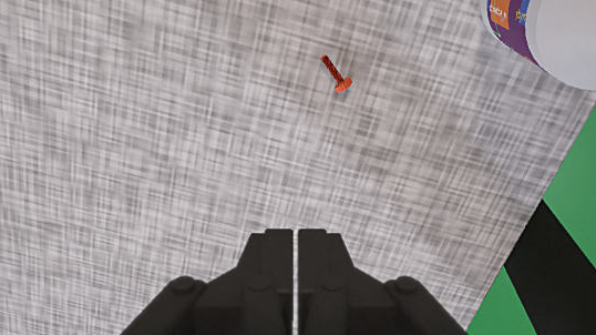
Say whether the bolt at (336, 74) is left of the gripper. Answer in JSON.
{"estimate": false}
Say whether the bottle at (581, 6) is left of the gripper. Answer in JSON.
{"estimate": false}
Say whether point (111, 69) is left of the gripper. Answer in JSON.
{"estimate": true}
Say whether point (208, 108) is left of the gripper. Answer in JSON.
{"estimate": true}
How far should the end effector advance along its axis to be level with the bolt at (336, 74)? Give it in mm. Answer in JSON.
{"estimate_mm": 198}
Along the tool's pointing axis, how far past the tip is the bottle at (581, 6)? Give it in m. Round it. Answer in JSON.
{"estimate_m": 0.09}
